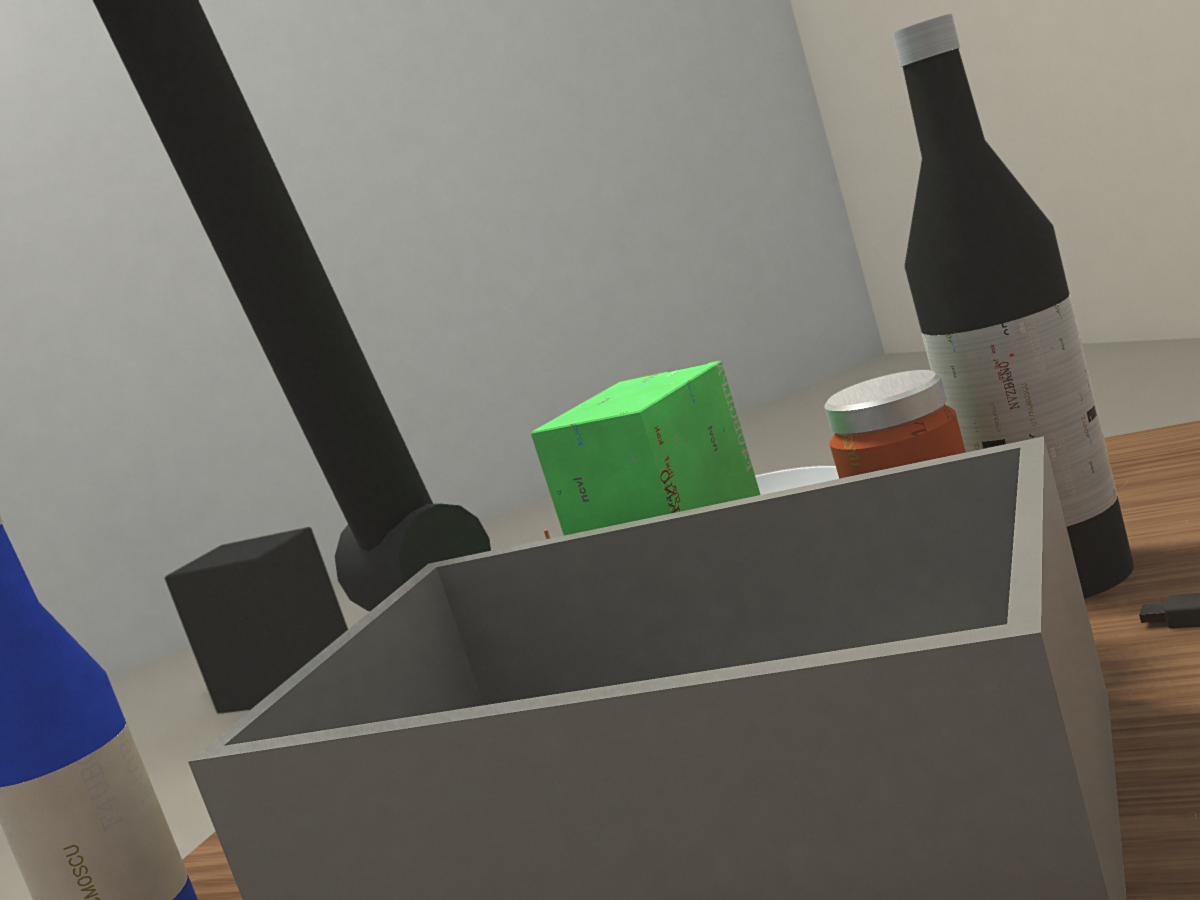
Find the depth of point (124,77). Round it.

3.67 m.

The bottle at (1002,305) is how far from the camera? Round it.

0.64 m.

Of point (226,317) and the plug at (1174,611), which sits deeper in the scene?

Point (226,317).

